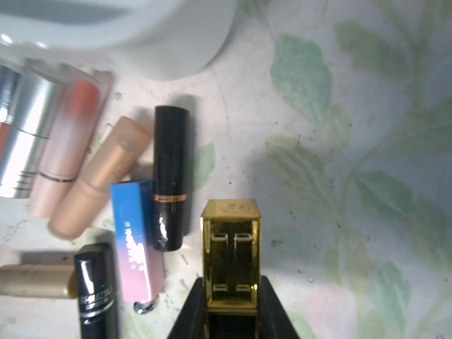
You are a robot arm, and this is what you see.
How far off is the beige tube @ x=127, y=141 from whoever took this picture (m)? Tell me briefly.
Looks like 0.116 meters.
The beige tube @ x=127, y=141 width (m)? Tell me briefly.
I'd estimate 0.021 meters.
